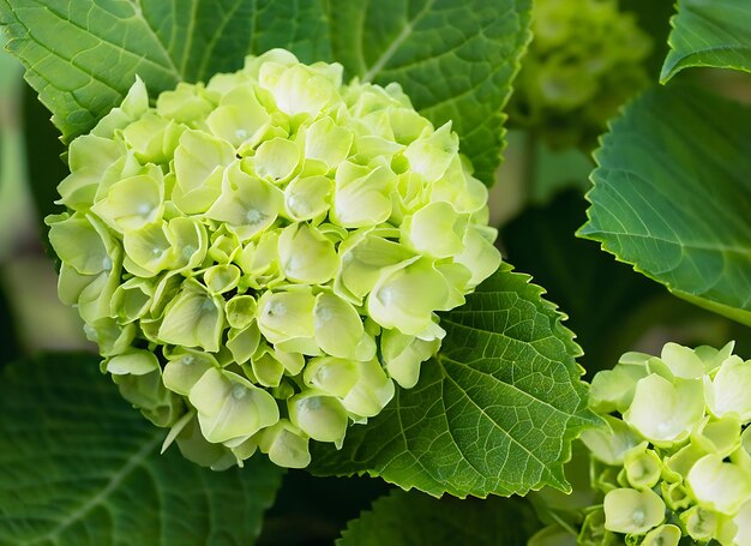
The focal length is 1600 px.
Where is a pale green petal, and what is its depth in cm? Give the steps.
Position in the image: (230, 406)
Endpoints: (190, 394), (277, 420)
Size in the image = sqrt((277 - 190)^2 + (420 - 394)^2) = 91 px
Physical size: about 2.9 cm
Depth = focal length * physical size / size in the image = 1600 * 2.9 / 91 = 51.0 cm
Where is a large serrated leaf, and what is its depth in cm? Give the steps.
Position in the image: (480, 403)
Endpoints: (314, 473), (569, 331)
Size in the image = sqrt((569 - 314)^2 + (473 - 331)^2) = 292 px
Physical size: about 9.6 cm
Depth = focal length * physical size / size in the image = 1600 * 9.6 / 292 = 52.6 cm
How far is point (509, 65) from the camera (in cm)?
58.7
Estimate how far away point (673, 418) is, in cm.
52.1
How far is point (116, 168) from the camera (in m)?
0.509
